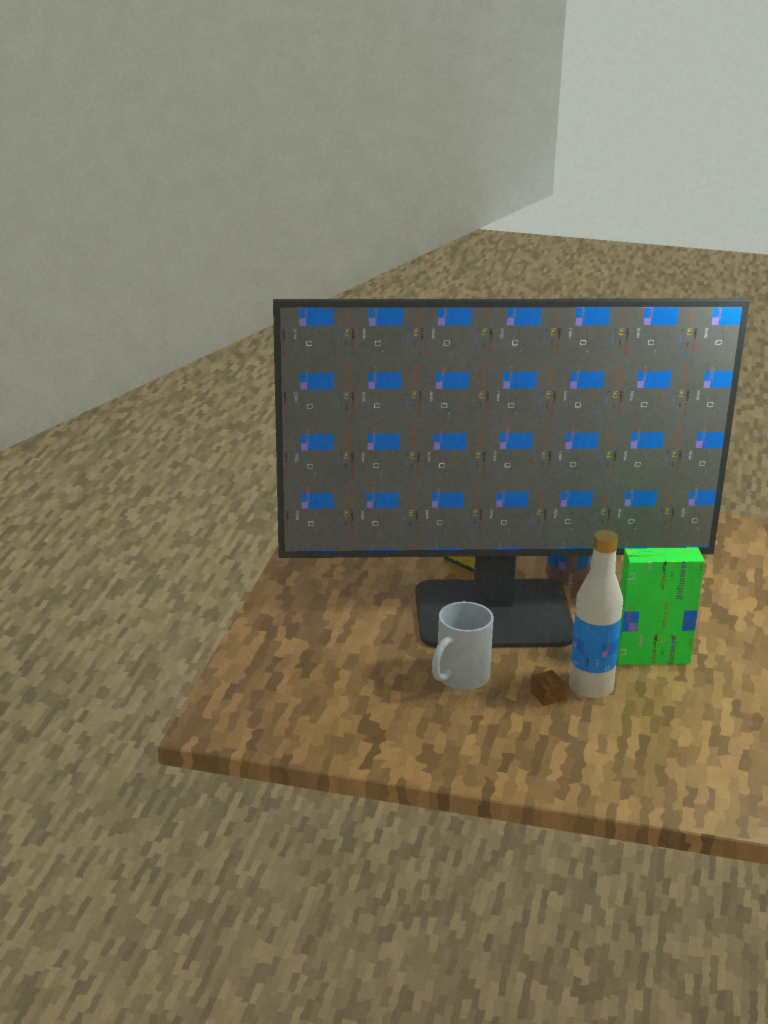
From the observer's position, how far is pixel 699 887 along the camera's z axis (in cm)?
296.1

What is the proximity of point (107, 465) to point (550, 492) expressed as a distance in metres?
2.712

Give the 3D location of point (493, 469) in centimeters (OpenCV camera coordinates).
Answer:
(14.9, -5.8, 202.1)

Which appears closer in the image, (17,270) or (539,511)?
(539,511)

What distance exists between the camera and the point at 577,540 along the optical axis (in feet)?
6.829

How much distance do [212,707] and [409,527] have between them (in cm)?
37.0

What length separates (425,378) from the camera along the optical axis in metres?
1.951

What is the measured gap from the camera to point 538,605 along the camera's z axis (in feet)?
7.045

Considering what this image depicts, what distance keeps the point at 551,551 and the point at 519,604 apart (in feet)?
0.349

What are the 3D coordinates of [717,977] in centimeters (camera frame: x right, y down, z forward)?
(61.9, 86.4, 275.3)

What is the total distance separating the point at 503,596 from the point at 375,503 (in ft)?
0.806

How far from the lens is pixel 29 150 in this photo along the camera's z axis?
4.344m

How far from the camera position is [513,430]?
1.994 m

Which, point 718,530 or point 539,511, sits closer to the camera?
point 539,511

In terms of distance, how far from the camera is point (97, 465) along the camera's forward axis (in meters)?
4.529

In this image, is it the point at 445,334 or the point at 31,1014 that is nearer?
the point at 445,334

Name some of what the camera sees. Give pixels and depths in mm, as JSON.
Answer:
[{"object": "block", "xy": [548, 687], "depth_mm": 1942}, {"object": "mug", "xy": [463, 646], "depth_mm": 1946}]

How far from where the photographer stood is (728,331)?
193.8 centimetres
